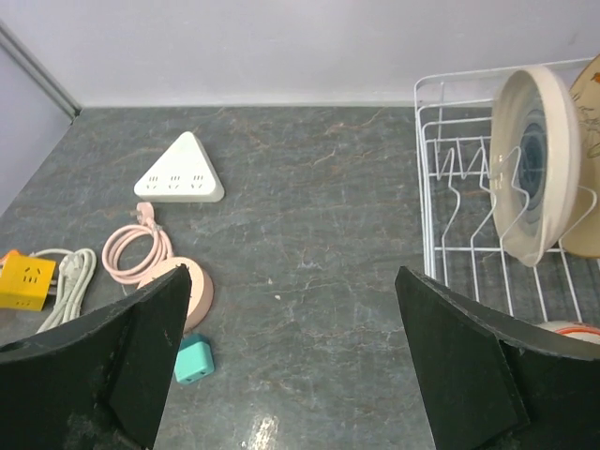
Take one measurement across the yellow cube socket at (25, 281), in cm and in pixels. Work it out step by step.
Real size ≈ 7.3 cm
Edges: (21, 308), (30, 257)
Apparent size = √((30 - 21)² + (308 - 257)²) = 52 px
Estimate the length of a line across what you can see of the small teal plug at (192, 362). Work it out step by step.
Real size ≈ 5.0 cm
Edges: (187, 336), (196, 379)
Apparent size = √((196 - 187)² + (379 - 336)²) = 44 px
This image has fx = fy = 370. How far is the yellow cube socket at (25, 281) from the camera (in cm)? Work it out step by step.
Depth = focal length · real size / apparent size = 370 · 7.3 / 52 = 51.9 cm
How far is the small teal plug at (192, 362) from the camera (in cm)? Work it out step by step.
Depth = focal length · real size / apparent size = 370 · 5.0 / 44 = 42.0 cm
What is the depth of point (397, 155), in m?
0.54
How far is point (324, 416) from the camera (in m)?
0.38
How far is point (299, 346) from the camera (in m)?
0.43
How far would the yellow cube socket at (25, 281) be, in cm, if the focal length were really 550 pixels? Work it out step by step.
Depth = focal length · real size / apparent size = 550 · 7.3 / 52 = 77.2 cm
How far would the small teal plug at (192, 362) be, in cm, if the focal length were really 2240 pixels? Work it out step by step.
Depth = focal length · real size / apparent size = 2240 · 5.0 / 44 = 254.5 cm
